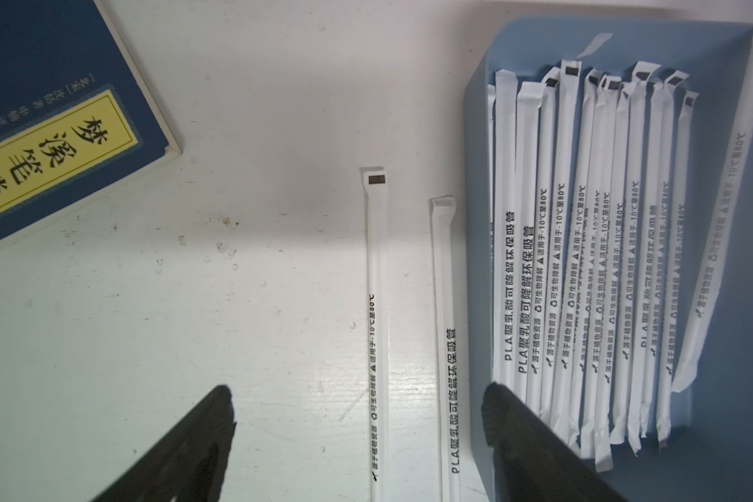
Along the tool axis, the grey-blue storage box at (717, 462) sits beyond the tool tip by 49 millimetres.
Judging by the wrist camera, the tool tip reaches alignment with the dark blue notebook by moving up.
On the wrist cam picture, the grey-blue storage box is away from where the fingers aim, vertically, by 128 millimetres down.
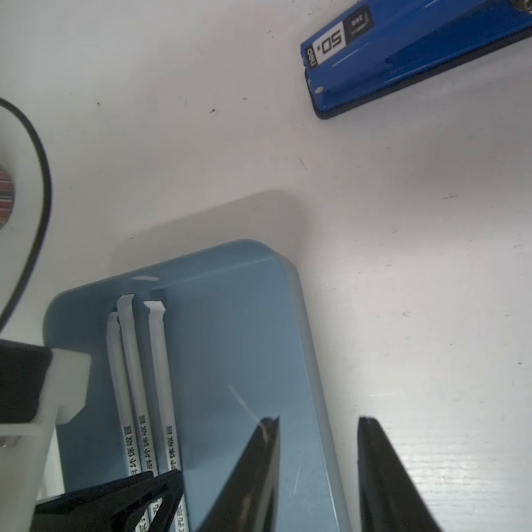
Along the tool axis, the blue stapler sits beyond the tool tip by 134 millimetres.
Judging by the wrist camera, the tool tip reaches alignment with the blue stapler by moving up.
